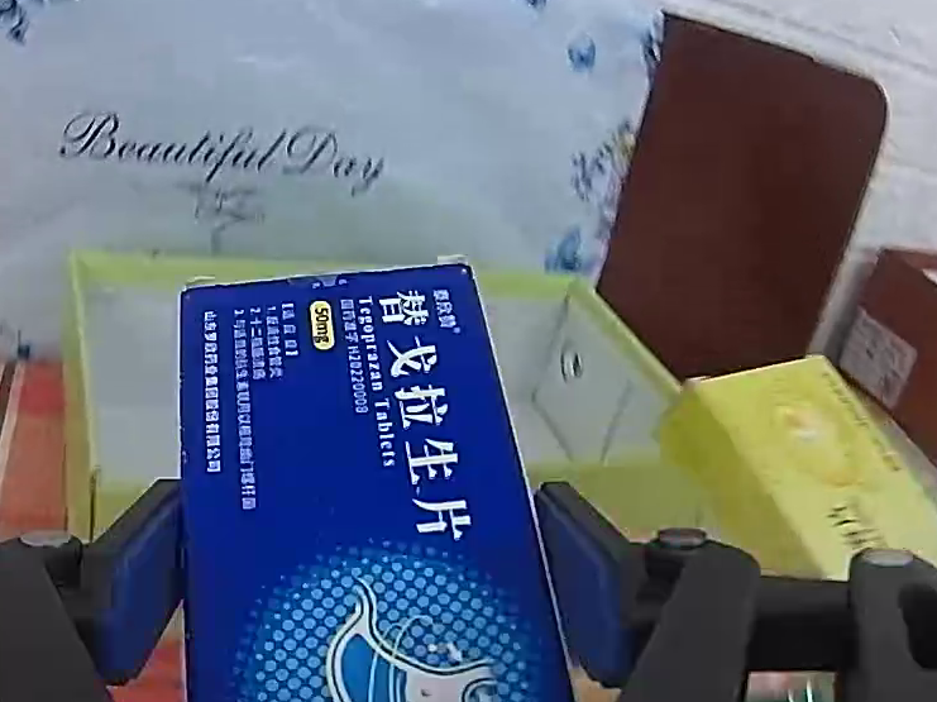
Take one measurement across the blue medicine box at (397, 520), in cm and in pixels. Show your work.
Real span ≈ 4.9 cm
Edge pixels: (183, 528), (534, 516)
Apparent span = √((534 − 183)² + (528 − 516)²) = 351 px
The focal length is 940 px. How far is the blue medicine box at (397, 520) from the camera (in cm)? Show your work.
Distance from the camera = focal length × real span / apparent span = 940 × 4.9 / 351 = 13.1 cm
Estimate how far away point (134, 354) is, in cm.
44.0
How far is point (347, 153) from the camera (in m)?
0.504
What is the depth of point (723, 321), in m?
0.624
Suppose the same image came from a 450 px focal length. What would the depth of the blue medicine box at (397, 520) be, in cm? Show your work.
Distance from the camera = focal length × real span / apparent span = 450 × 4.9 / 351 = 6.3 cm
